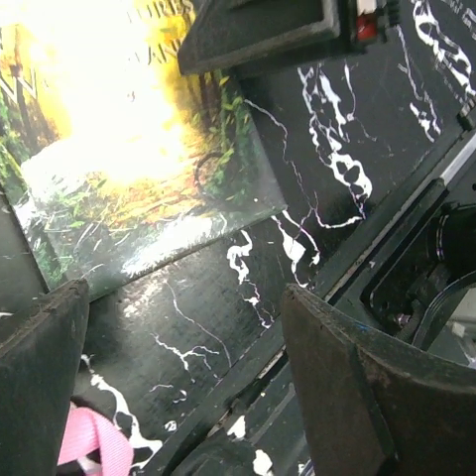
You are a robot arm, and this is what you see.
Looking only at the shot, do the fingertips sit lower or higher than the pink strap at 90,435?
In the shot, the fingertips appear higher than the pink strap at 90,435.
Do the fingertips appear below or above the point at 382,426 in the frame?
The fingertips appear above the point at 382,426 in the frame.
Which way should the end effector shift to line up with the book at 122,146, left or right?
To center on the book at 122,146, the arm must translate left.
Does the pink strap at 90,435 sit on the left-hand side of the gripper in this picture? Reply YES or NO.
YES
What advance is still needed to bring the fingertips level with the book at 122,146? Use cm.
Along the tool axis, the book at 122,146 sits beyond the tool tip by 10.7 centimeters.
